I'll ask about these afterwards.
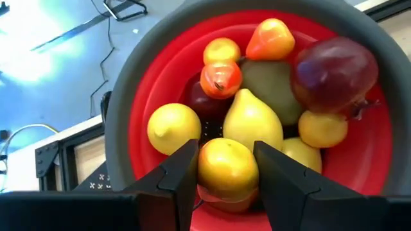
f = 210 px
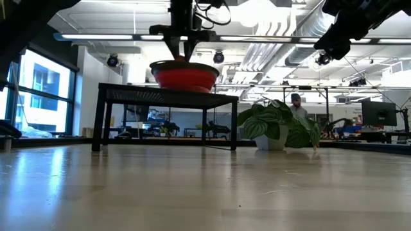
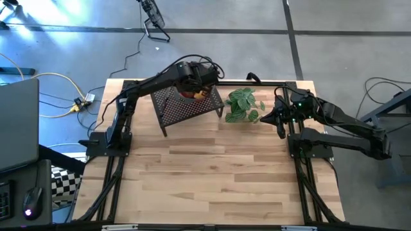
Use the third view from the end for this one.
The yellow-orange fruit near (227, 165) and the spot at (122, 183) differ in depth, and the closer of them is the yellow-orange fruit near (227, 165).
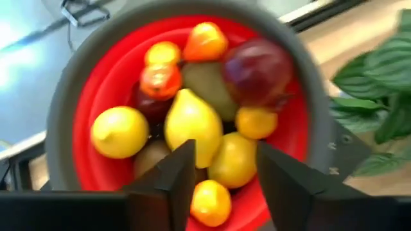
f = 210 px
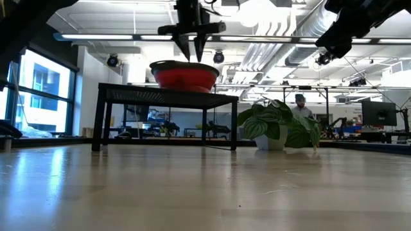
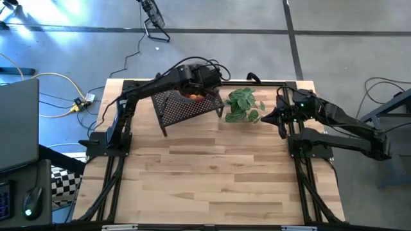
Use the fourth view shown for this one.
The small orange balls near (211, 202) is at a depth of 148 millimeters.
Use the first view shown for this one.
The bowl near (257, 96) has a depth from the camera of 161 millimeters.
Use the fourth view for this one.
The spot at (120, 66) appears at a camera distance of 187 millimeters.
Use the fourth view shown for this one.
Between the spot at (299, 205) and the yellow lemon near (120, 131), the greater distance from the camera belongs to the yellow lemon near (120, 131).
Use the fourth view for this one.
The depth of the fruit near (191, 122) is 154 millimeters.
